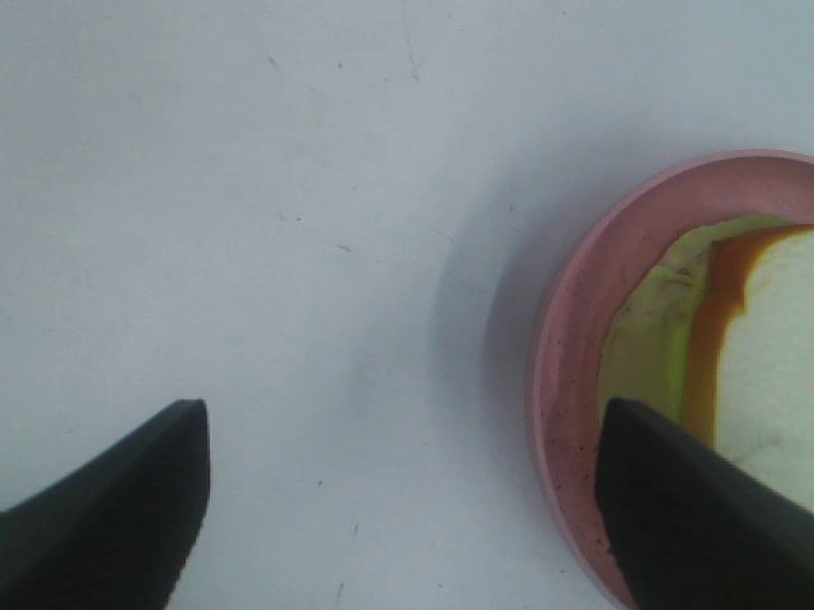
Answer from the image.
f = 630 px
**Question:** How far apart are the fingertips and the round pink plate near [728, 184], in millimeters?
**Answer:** 218 mm

